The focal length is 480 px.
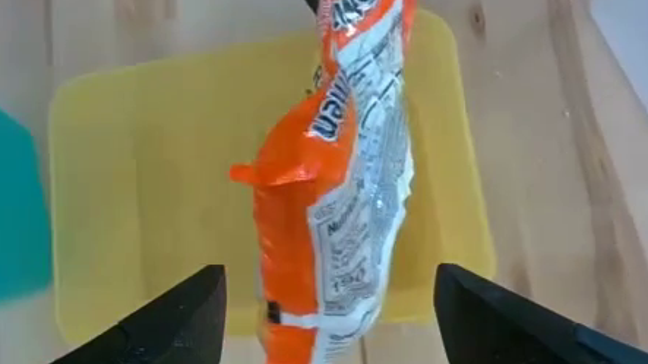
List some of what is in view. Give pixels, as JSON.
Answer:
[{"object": "packet", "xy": [335, 199]}]

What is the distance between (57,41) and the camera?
304 millimetres

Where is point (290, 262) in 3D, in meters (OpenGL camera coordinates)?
(-0.009, -0.022, -0.128)

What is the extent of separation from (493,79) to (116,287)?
239 millimetres

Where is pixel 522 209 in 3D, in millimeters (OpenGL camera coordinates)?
(100, -14, -246)

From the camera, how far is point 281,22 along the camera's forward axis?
285 millimetres

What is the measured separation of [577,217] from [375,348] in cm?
12.0

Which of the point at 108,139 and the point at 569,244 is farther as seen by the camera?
the point at 108,139

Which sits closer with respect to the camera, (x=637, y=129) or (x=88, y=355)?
(x=88, y=355)

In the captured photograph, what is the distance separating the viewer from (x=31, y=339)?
0.875ft

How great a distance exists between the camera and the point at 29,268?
0.247 m

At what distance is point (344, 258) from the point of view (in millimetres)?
130

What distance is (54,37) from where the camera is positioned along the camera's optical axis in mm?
305

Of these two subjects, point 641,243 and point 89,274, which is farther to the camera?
point 89,274

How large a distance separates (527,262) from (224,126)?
0.584 feet

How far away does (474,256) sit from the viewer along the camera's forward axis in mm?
245

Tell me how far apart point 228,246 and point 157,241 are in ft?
0.142

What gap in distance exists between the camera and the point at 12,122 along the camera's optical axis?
0.278 meters
